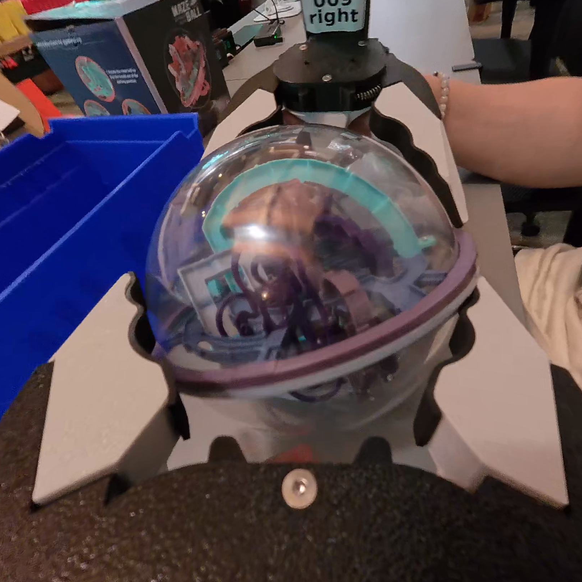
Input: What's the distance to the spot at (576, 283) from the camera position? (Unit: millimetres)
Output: 252 millimetres
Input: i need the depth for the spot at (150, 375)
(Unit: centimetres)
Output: 7.7 centimetres
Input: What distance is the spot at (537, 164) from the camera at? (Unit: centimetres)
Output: 26.6 centimetres
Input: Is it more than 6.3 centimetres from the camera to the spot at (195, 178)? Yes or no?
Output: yes
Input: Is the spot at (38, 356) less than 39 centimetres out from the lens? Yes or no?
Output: yes
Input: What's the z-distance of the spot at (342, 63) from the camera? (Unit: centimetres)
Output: 18.6 centimetres
